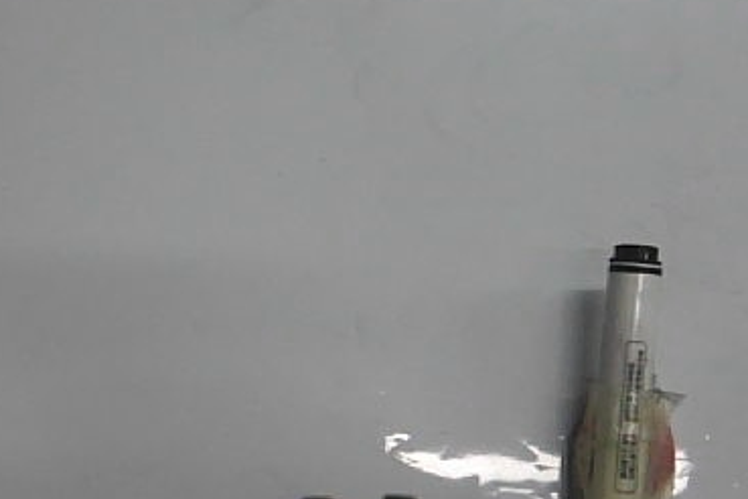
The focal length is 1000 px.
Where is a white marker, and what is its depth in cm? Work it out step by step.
Location: (627, 443)
Edge pixels: (582, 480), (667, 480)
Size in the image = 667 − 582 = 85 px
Actual size ≈ 2.6 cm
Depth = focal length × actual size ÷ size in the image = 1000 × 2.6 ÷ 85 = 30.6 cm
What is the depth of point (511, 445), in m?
0.318
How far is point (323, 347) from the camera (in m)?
0.318
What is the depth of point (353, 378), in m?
0.318
